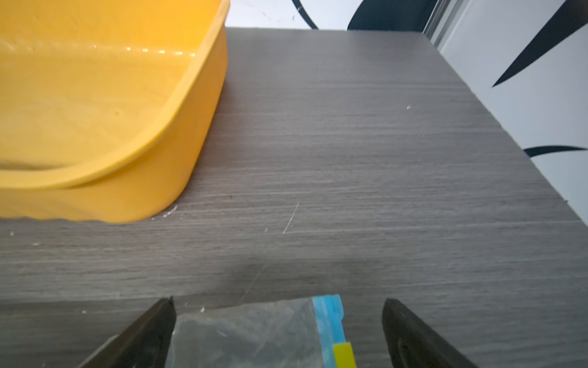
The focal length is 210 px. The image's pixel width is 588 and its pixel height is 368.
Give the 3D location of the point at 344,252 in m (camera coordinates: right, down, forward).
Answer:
(0.034, 0.044, 0.147)

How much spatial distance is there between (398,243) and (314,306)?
0.07 metres

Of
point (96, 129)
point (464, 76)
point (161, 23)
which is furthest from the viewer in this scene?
point (464, 76)

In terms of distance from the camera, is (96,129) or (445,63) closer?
(96,129)

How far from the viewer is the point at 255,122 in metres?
0.21

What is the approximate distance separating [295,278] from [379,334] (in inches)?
2.16

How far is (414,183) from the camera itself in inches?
7.34

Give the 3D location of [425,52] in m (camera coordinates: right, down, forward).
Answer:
(0.193, -0.180, 0.328)

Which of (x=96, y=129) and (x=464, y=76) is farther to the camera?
(x=464, y=76)

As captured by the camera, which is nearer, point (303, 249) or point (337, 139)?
point (303, 249)

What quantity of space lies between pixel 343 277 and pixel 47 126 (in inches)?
10.78

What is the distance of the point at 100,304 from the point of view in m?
0.12

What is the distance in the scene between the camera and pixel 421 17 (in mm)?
381

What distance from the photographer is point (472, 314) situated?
0.13 metres

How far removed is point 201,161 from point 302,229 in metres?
0.10

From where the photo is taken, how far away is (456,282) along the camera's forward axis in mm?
143

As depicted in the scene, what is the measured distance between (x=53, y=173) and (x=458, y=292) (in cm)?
22.3

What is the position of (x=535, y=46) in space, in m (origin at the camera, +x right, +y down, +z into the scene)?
(0.290, -0.154, 0.274)

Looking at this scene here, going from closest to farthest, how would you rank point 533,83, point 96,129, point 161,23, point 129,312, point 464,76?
point 129,312
point 96,129
point 161,23
point 533,83
point 464,76

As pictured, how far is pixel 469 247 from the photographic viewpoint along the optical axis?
158 mm

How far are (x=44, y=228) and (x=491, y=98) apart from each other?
1.663ft

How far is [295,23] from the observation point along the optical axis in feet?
1.18

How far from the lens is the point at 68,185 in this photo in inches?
3.36
